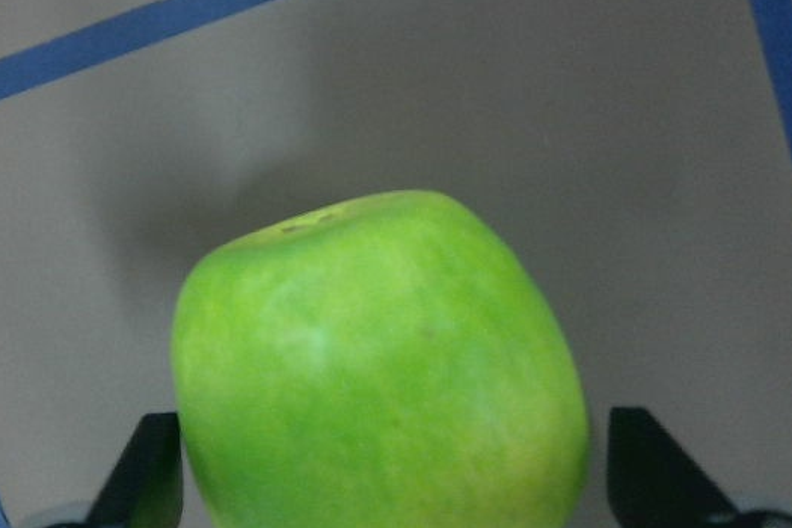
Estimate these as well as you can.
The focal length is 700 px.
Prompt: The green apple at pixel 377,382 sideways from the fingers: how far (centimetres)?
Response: left: 0.5 cm

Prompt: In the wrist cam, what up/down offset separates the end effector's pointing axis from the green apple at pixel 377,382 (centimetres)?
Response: up: 2.3 cm

